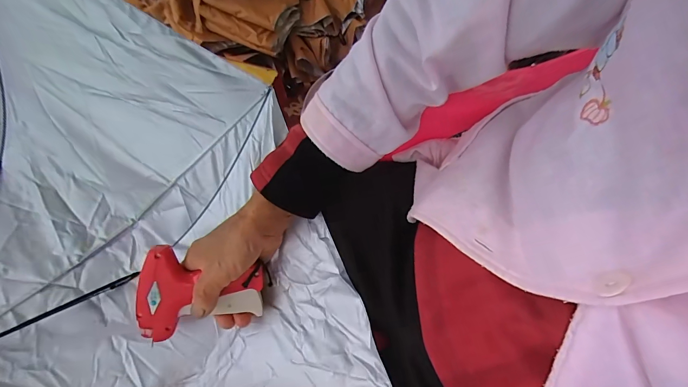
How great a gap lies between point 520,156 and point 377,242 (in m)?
0.166

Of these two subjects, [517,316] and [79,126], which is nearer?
[517,316]

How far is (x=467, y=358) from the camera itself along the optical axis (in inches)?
9.36

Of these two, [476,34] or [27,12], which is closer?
[476,34]

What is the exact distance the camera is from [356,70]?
0.962ft

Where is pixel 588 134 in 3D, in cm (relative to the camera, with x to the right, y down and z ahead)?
(13.5, -3.2, 18.8)

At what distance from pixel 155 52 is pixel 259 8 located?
611mm

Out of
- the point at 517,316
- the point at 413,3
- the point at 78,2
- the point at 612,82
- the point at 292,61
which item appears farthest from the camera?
the point at 292,61

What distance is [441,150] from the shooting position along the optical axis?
38.8 cm

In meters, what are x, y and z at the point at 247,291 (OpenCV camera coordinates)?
(-0.101, 0.103, 0.357)

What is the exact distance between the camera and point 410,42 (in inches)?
10.45

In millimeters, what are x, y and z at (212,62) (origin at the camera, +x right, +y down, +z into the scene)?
(-141, -140, 363)

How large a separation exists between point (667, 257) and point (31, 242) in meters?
0.531

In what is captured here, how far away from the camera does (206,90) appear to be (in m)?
0.369

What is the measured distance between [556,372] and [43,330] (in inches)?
18.22

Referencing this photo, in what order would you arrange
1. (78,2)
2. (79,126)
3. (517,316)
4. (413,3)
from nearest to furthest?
(517,316), (413,3), (78,2), (79,126)

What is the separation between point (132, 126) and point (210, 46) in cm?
59.7

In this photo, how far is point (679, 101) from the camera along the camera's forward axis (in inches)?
5.55

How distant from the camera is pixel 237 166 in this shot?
1.287 feet

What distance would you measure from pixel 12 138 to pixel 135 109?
0.143 meters

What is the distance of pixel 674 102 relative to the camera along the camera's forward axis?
143mm

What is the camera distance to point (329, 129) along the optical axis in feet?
0.983

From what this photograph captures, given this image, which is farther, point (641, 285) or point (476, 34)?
point (476, 34)
